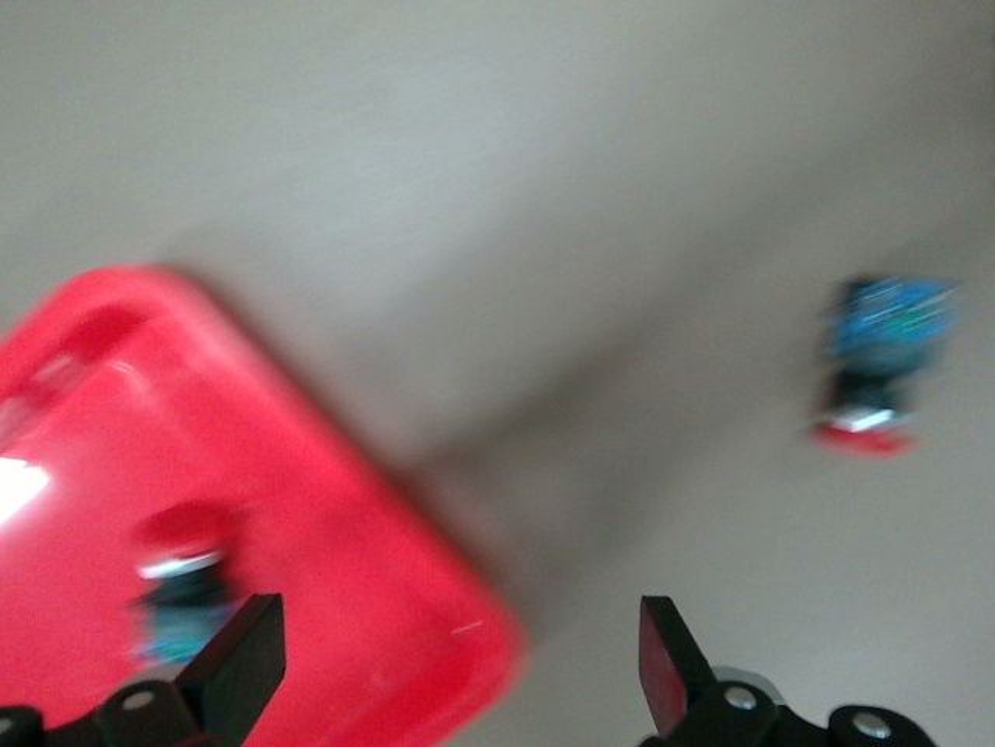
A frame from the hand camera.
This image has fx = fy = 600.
how much sideways and how much vertical for the gripper to target the red tray at 143,408
No need to be exact. Answer in a sentence. -> In the plane normal to the approach direction, the tool must move to align with the red tray at 143,408 by 15 centimetres to the left and 4 centimetres up.
What's the approach distance from the fingertips to the red tray at 143,408? No need to be exact. Answer in a sentence. -> Looking down the gripper's axis, the fingertips are behind the red tray at 143,408 by 11 centimetres.
